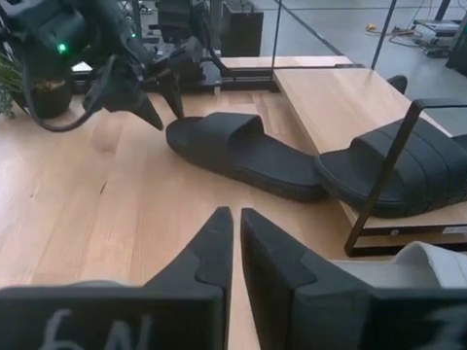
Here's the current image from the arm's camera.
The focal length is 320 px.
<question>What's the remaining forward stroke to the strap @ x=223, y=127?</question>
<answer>Along where the gripper points, the separation between its tips and the strap @ x=223, y=127 is 311 millimeters.</answer>
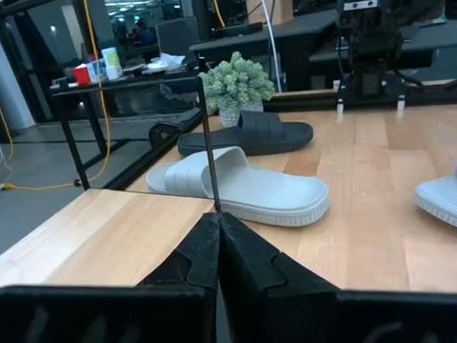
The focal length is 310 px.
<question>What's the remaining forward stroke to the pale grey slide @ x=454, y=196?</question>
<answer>Along where the gripper points, the separation between its tips and the pale grey slide @ x=454, y=196 is 189 millimeters.</answer>
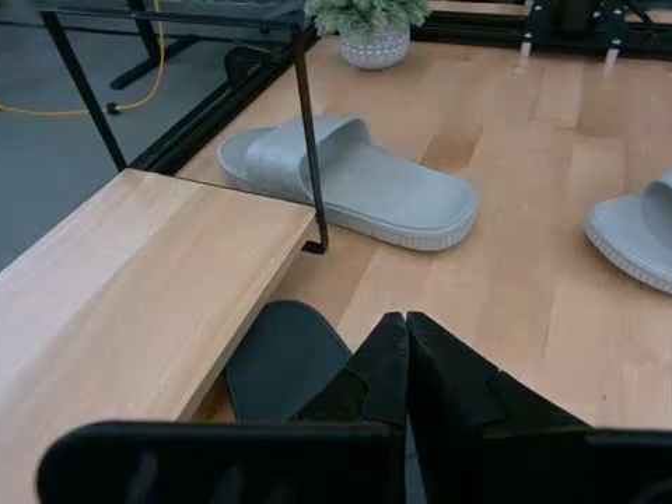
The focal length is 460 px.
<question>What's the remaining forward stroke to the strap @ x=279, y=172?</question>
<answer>Along where the gripper points, the separation between its tips and the strap @ x=279, y=172 is 291 millimeters.</answer>
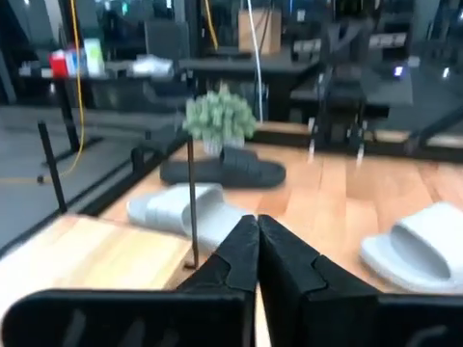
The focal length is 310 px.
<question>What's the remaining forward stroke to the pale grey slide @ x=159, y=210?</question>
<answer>Along where the gripper points, the separation between its tips and the pale grey slide @ x=159, y=210 is 295 millimeters.</answer>
